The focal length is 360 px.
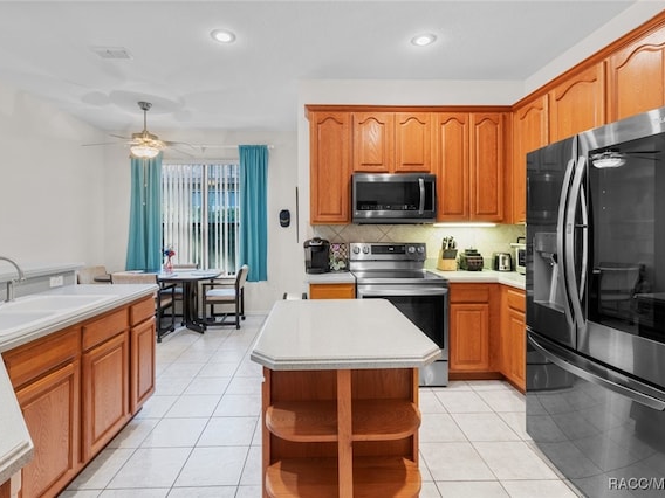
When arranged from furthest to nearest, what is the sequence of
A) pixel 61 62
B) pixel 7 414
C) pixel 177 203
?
pixel 177 203, pixel 61 62, pixel 7 414

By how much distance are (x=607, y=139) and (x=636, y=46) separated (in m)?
1.12

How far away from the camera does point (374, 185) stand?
3.31 m

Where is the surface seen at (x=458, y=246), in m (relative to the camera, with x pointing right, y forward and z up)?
(1.29, 3.75, 0.03)

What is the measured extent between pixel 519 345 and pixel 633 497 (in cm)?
138

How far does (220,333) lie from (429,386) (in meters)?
2.81

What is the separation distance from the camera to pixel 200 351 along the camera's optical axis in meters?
4.04

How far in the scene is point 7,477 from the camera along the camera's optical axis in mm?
615

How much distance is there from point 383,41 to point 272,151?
10.1 ft

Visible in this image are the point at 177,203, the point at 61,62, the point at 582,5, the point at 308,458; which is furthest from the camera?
the point at 177,203

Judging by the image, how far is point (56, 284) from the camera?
242 cm

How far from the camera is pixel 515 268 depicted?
3.59 meters

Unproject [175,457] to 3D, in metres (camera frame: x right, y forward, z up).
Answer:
(-0.92, 2.09, -1.23)

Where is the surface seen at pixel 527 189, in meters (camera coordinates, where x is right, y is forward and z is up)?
(1.18, 2.23, 0.36)

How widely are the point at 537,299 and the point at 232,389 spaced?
2.40m

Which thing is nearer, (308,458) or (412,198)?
(308,458)

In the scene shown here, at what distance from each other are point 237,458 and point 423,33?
314 cm

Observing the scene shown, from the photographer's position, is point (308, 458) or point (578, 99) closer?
point (308, 458)

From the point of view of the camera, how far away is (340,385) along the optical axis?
3.87 ft

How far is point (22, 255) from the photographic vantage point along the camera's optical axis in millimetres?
3820

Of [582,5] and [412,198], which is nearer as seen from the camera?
[582,5]

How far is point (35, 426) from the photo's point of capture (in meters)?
1.47

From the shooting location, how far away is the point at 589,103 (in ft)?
8.39
